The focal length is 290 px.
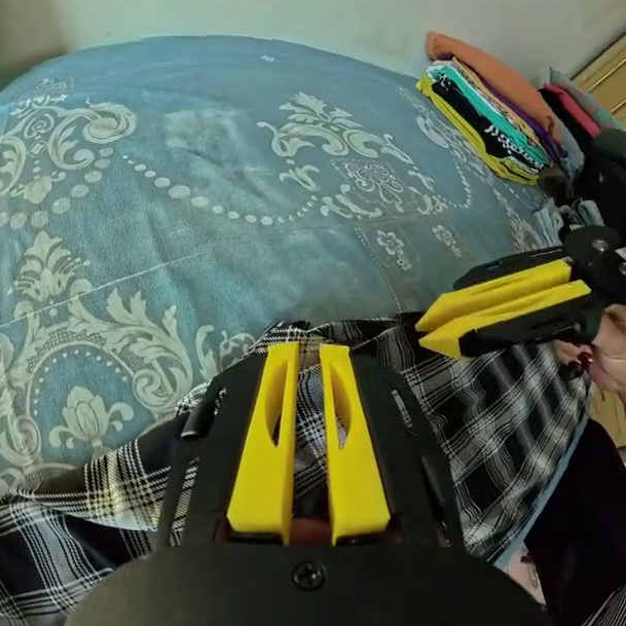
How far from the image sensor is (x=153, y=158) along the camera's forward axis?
1.013 feet

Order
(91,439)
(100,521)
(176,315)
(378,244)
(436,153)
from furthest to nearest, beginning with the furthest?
(436,153)
(378,244)
(176,315)
(91,439)
(100,521)

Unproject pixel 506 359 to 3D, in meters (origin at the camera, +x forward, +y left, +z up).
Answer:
(0.378, -0.291, -0.060)

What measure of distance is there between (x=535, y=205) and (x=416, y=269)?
0.799 metres

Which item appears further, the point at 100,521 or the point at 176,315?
the point at 176,315

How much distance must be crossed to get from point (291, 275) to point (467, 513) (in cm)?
32.5

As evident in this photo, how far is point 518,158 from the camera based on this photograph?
711 mm

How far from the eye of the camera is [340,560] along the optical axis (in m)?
0.043

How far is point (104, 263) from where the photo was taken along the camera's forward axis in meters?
0.239

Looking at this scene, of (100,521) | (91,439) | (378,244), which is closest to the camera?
(100,521)

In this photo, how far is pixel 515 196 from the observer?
71.9 centimetres

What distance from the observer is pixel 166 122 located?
34.2cm

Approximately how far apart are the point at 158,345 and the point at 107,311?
6.0 centimetres

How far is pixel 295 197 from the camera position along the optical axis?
35.6 centimetres

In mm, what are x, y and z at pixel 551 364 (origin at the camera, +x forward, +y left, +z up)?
(438, -454, -79)

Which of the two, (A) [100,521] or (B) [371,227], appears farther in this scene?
(B) [371,227]

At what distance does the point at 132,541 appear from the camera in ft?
0.460

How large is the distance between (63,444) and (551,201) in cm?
132.4

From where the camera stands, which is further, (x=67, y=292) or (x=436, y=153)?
(x=436, y=153)

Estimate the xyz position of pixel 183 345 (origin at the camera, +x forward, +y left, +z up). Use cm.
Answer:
(23.7, 11.2, -2.6)

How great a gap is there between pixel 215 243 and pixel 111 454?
219mm

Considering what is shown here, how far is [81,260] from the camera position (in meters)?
0.231

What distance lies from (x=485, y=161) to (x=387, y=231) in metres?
0.632
